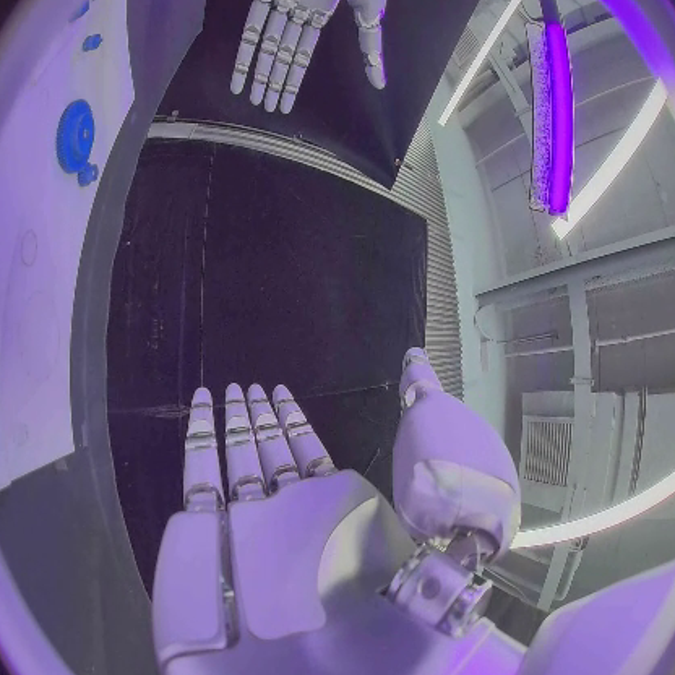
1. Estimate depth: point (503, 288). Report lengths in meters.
Roughly 1.641 meters from the viewpoint.
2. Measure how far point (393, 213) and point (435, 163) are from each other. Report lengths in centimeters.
My estimate is 107.0 centimeters.
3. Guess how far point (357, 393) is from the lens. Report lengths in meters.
The depth is 0.934 meters.
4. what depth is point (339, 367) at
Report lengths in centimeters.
Looks like 89.9 centimeters.
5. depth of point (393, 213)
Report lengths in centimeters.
About 108.0 centimeters.
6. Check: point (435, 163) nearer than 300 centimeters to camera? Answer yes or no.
Yes.
